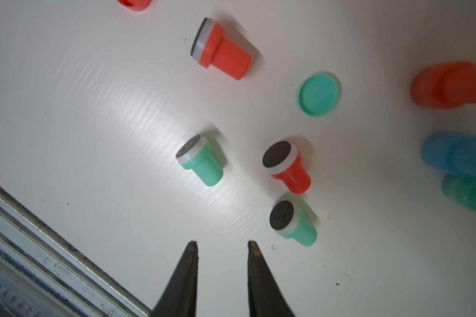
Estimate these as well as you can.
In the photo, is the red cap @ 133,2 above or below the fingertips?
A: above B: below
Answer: A
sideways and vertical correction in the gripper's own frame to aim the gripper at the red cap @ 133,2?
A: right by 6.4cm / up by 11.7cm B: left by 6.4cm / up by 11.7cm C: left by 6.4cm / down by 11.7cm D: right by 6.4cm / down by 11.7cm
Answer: B
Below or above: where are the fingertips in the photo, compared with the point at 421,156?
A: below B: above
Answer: A
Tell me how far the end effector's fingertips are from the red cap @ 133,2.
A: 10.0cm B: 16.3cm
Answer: B
